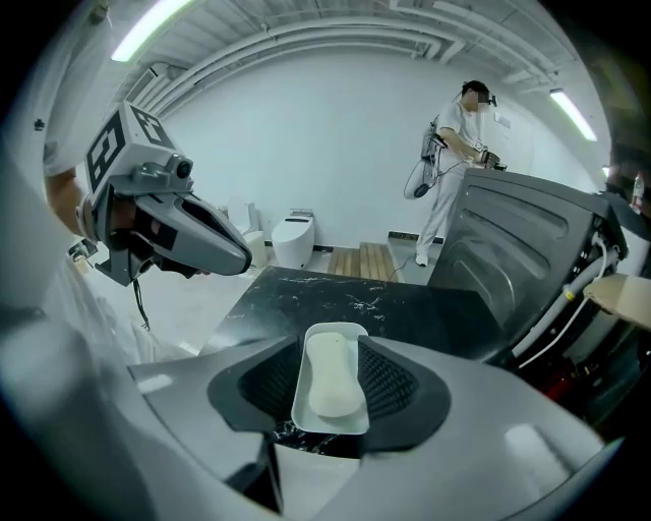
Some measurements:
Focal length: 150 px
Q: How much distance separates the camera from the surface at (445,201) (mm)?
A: roughly 1090 millimeters
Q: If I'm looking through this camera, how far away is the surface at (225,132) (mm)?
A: roughly 1505 millimeters
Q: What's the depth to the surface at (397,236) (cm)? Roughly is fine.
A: roughly 189 centimeters
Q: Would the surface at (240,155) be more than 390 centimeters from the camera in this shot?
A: no
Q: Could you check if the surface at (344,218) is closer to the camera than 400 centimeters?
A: yes
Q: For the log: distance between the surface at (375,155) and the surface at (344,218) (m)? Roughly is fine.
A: roughly 0.83 meters
